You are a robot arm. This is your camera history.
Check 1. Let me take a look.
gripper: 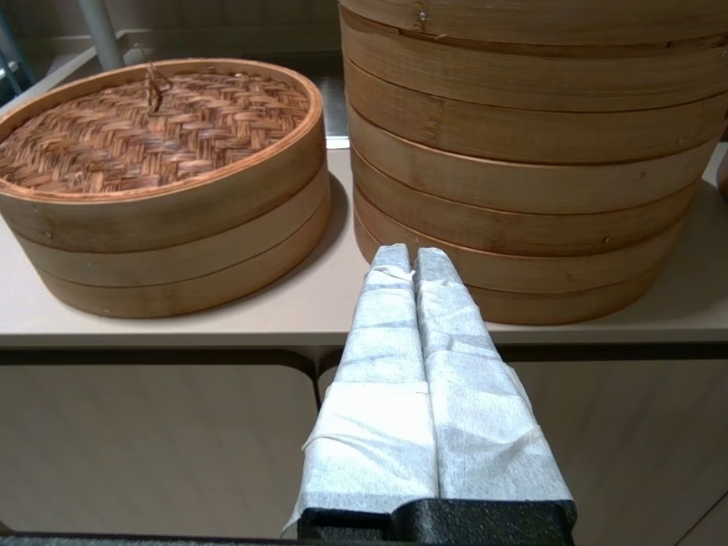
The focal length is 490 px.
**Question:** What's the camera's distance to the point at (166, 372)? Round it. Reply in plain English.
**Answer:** 38 cm or so.

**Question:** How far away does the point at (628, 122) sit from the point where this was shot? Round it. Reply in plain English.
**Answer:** I'd estimate 26 cm.

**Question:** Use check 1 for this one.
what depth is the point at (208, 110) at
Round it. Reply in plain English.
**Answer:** 41 cm from the camera.

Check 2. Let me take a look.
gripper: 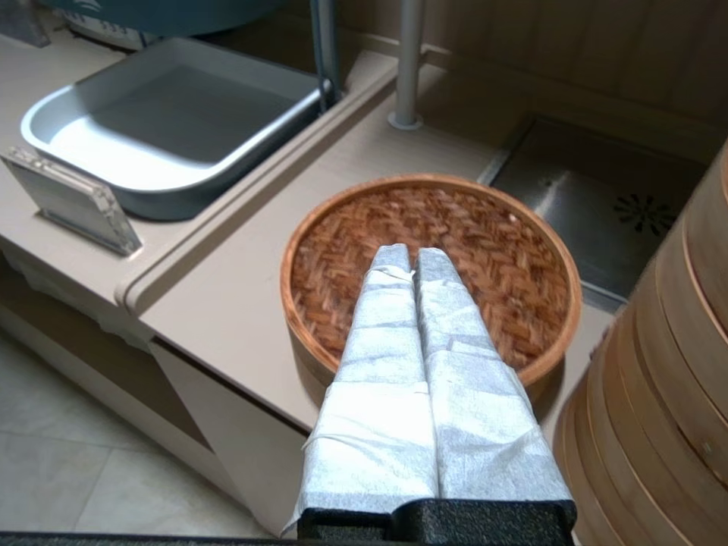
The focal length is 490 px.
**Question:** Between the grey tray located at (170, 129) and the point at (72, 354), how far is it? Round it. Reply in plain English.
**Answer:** Around 66 cm, point to point.

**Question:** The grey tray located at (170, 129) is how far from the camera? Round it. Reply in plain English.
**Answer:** Roughly 78 cm.

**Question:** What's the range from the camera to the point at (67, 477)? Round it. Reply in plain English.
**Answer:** 127 cm from the camera.

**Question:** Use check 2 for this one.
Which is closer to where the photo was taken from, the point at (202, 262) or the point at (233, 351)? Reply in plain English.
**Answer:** I'd say the point at (233, 351).

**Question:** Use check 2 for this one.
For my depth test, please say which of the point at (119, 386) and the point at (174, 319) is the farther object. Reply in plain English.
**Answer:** That's the point at (119, 386).

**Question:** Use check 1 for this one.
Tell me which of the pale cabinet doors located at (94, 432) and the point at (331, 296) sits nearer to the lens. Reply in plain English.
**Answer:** It looks like the point at (331, 296) is nearer.

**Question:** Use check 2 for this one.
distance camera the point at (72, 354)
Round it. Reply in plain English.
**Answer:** Close to 113 cm.

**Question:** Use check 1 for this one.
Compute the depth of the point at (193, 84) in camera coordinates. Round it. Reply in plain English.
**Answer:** About 45 cm.

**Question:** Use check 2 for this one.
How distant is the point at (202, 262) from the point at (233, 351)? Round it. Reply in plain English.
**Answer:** They're about 14 cm apart.

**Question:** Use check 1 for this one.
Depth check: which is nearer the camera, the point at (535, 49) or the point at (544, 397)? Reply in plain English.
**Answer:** The point at (535, 49), I think.

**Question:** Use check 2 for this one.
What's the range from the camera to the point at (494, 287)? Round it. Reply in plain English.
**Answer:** 43 cm from the camera.

